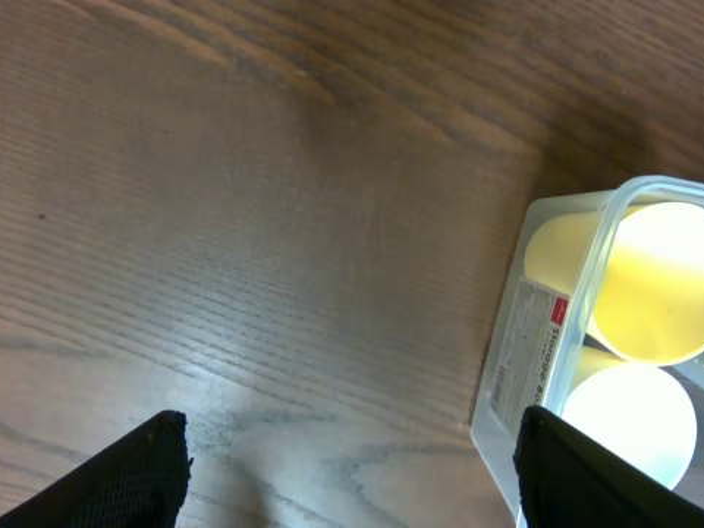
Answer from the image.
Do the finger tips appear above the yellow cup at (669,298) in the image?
no
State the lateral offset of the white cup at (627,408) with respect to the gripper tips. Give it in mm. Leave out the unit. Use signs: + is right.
+135
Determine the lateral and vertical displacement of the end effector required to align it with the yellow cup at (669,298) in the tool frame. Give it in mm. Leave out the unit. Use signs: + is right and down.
[+165, +47]
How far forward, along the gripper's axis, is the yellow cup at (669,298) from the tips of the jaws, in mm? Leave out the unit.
136
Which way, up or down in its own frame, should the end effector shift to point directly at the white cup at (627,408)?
down
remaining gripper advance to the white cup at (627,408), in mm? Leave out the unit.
100
